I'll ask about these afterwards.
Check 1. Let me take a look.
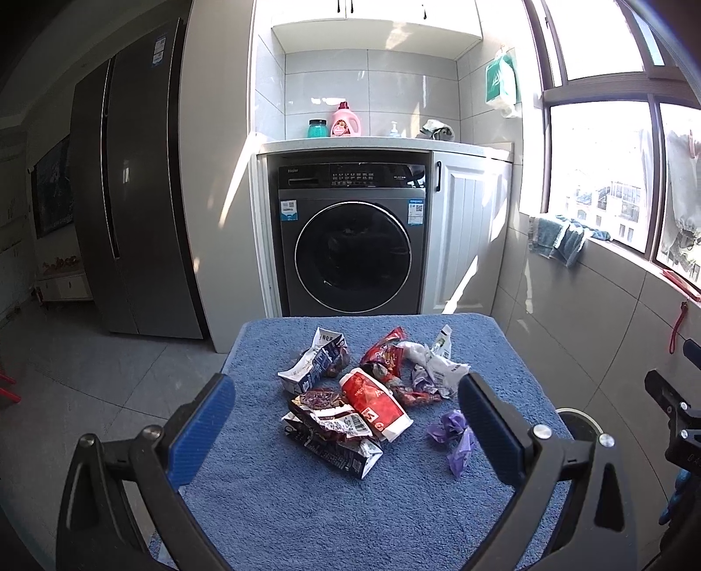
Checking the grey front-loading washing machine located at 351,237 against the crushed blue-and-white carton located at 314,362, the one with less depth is the crushed blue-and-white carton.
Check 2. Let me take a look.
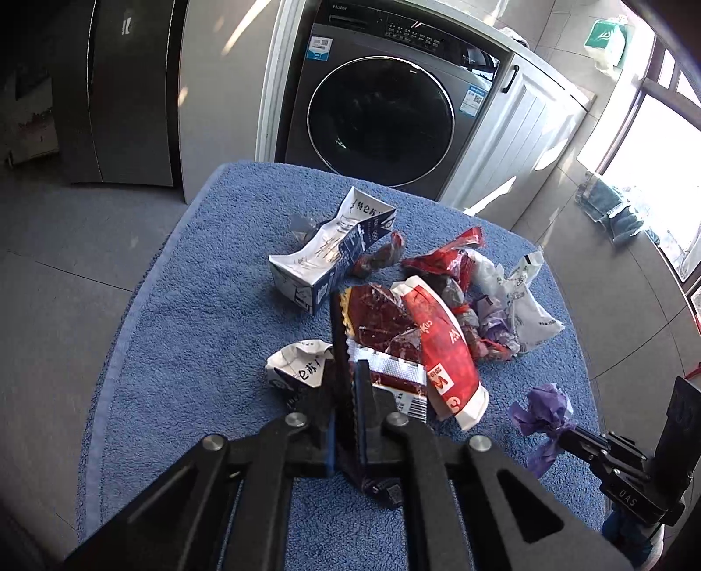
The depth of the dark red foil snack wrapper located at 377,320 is 142 mm.
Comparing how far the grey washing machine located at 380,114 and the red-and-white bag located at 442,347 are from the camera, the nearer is the red-and-white bag.
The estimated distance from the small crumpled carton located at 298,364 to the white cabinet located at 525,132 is 1094 mm.
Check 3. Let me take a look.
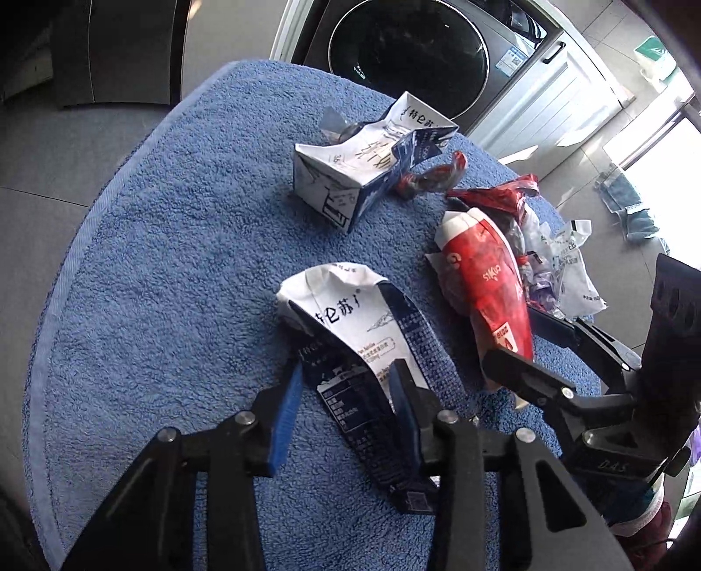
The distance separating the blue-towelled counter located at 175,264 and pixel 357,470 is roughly 142 mm.
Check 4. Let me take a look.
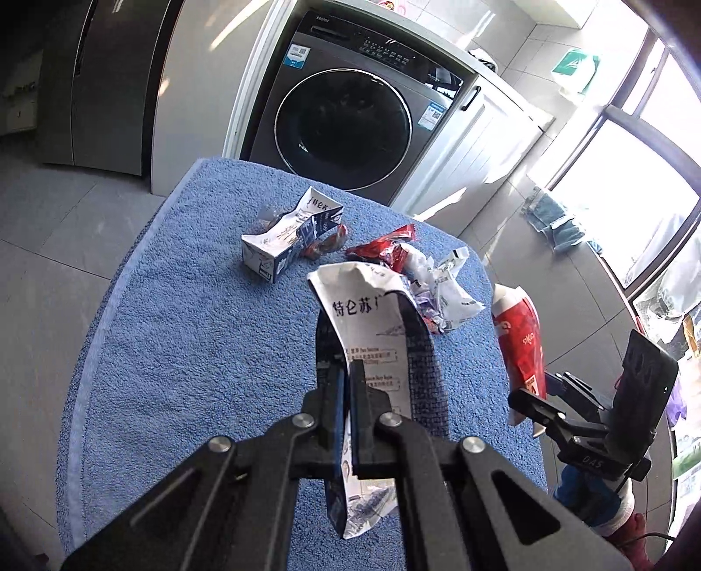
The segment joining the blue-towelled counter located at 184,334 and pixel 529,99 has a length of 1470 mm.
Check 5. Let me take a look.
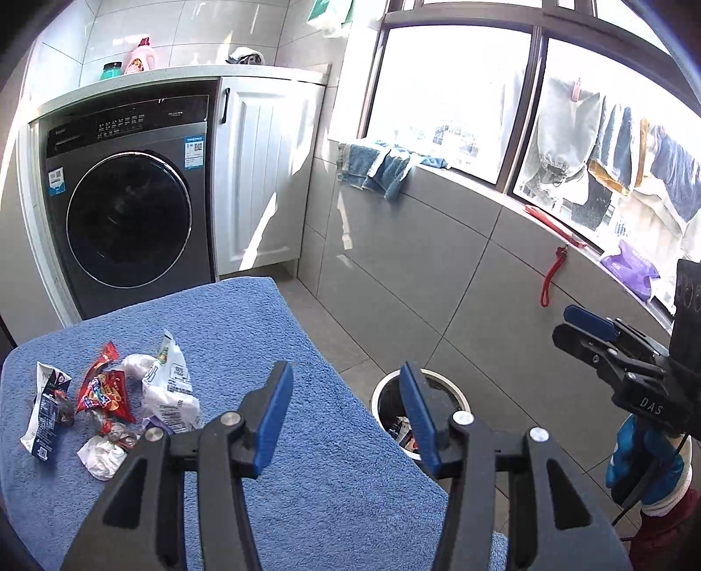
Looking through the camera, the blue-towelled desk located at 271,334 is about 383 mm away.
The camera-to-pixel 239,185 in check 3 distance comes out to 152 mm.
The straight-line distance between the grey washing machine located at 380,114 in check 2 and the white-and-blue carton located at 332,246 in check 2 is 734 mm.
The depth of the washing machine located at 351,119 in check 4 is 781 mm.
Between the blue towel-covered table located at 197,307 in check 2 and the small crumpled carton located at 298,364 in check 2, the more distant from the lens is the blue towel-covered table.
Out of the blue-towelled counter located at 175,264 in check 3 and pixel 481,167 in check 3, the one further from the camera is pixel 481,167 in check 3.
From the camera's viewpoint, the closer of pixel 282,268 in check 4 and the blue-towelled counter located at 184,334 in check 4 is the blue-towelled counter located at 184,334 in check 4.
